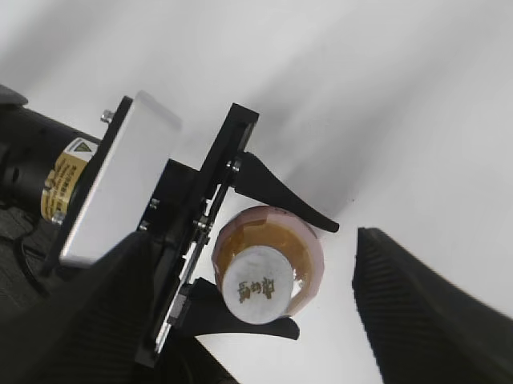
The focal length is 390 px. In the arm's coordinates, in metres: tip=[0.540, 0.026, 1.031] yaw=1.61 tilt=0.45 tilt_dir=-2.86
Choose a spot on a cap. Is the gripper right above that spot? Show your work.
Cap: pixel (258, 283)
Going straight down, the gripper lands at: (269, 228)
Offset right in the picture ≈ -0.003 m
Offset up in the picture ≈ -0.018 m
Picture right, in the arm's axes = (cos(yaw), sin(yaw)) = (cos(1.61), sin(1.61)) = (-0.039, 0.999)
Picture up, in the arm's axes = (-sin(yaw), cos(yaw)) = (-0.999, -0.039)
Move = offset right * picture right + offset up * picture up = -0.003 * (-0.039, 0.999) + (-0.018) * (-0.999, -0.039) = (0.018, -0.002) m
Goal = tip + move = (0.540, 0.026) + (0.018, -0.002) = (0.558, 0.024) m
Length of the move = sqrt(0.018^2 + (-0.002)^2) = 0.018 m
Lined up (within 0.02 m)? 0.018 < 0.02, so yes
